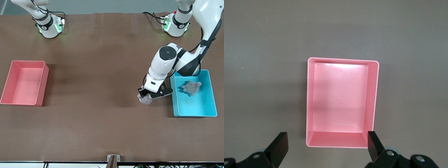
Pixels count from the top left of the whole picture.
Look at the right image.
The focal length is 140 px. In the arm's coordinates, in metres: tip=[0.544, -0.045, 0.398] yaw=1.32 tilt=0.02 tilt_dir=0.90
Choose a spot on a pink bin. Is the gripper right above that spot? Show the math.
Pink bin: at (342, 140)
Going straight down, the gripper lands at: (331, 87)
Offset right in the image: about 0.039 m
Offset up in the image: about -0.205 m
Image right, in the arm's axes = (cos(yaw), sin(yaw)) = (cos(1.32), sin(1.32)) = (0.248, 0.969)
Image up, in the arm's axes = (-sin(yaw), cos(yaw)) = (-0.969, 0.248)
Move = offset right * image right + offset up * image up = 0.039 * (0.248, 0.969) + (-0.205) * (-0.969, 0.248) = (0.208, -0.013) m
Target = tip + move = (0.544, -0.045) + (0.208, -0.013) = (0.752, -0.058) m
Length of the move = sqrt(0.208^2 + (-0.013)^2) = 0.208 m
Lined up (within 0.02 m)? 0.208 >= 0.02, so no
